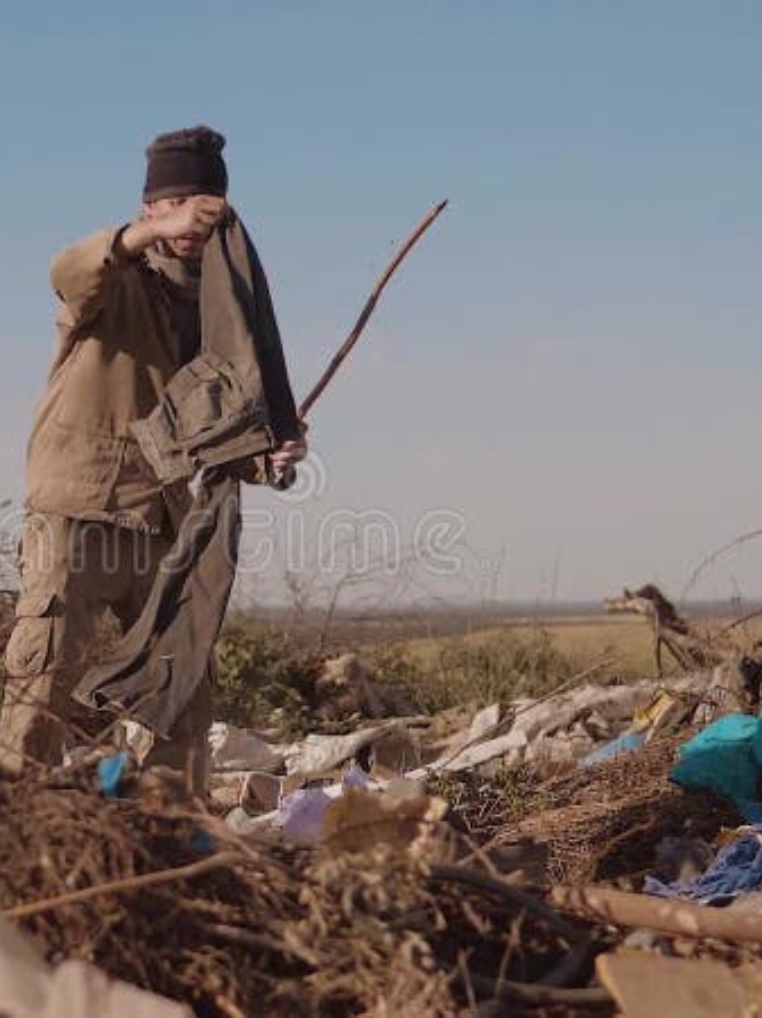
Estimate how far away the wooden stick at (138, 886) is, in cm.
260.4
